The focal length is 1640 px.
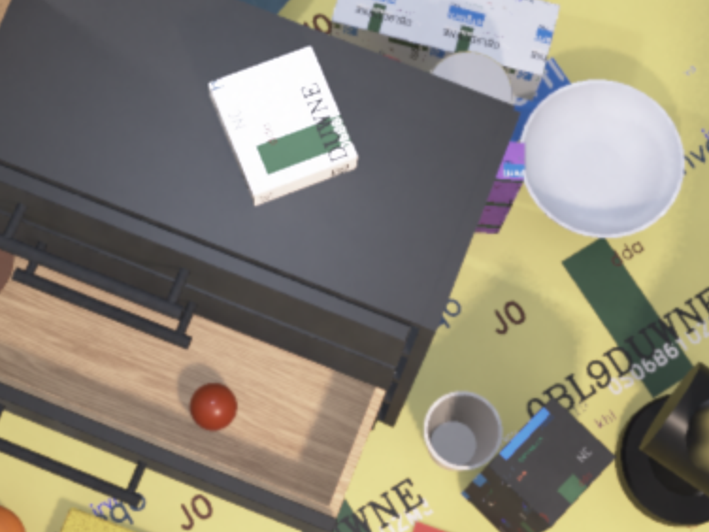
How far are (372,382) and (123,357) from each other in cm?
23.9

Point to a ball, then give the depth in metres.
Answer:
(214,406), 1.344 metres

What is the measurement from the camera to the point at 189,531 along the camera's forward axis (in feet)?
4.838

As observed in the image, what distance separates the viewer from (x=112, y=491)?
1.315 m

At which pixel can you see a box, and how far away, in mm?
[442, 19], 1529 mm

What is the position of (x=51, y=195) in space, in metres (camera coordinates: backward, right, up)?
(-1.116, -0.207, 0.048)

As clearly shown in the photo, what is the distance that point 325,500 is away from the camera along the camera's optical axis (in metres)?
1.369

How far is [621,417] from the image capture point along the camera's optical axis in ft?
4.976

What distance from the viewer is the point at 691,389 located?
132.9cm

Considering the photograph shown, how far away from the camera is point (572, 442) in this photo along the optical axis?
1304 mm

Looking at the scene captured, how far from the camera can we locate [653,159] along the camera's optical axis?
156.2 centimetres

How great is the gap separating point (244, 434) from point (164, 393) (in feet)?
0.248

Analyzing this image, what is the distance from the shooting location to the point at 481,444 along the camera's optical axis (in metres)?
1.478

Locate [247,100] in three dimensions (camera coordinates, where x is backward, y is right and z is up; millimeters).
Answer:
(-1096, -71, 111)

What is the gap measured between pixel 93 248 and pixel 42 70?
0.153m
